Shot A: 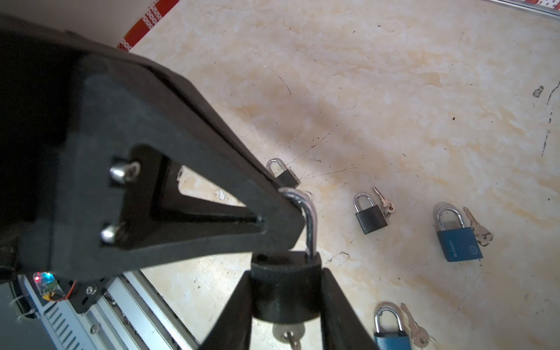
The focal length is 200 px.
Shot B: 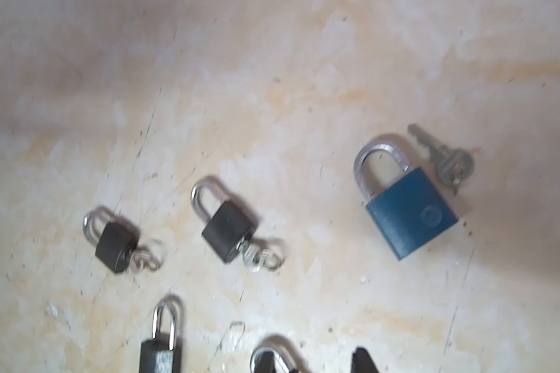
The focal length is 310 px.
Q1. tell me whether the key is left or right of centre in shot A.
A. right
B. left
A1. A

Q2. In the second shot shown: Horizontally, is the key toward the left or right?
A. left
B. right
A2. B

